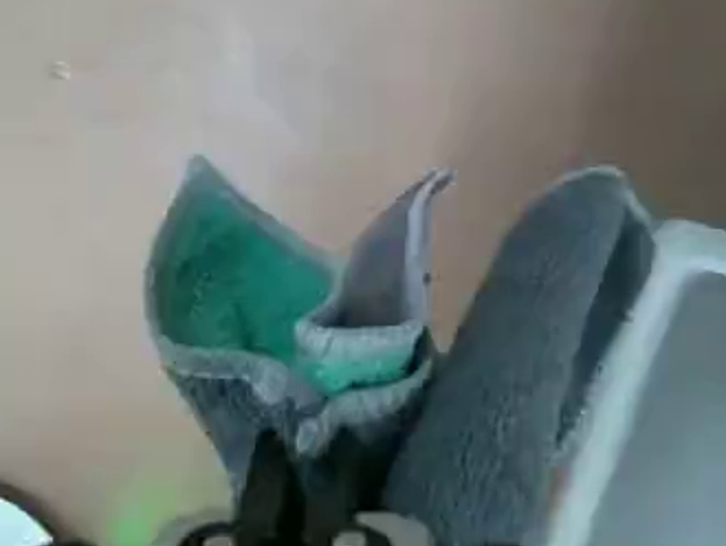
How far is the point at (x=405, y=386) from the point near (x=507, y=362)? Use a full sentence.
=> Measured in 3D, the distance from the point at (x=405, y=386) to the point near (x=507, y=362) is 0.9 inches.
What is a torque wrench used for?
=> It is used to tighten a bolt or nut to a specific torque.
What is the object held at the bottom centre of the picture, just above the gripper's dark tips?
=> Cloth
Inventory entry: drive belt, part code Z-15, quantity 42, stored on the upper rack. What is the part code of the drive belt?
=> Z-15
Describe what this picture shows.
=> A gripper holds a grey and green cloth above a light brown surface, with another folded grey cloth and a pale-rimmed grey object to the right.
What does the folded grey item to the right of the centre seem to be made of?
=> Soft, fuzzy fabric
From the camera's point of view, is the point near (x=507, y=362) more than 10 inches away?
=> No
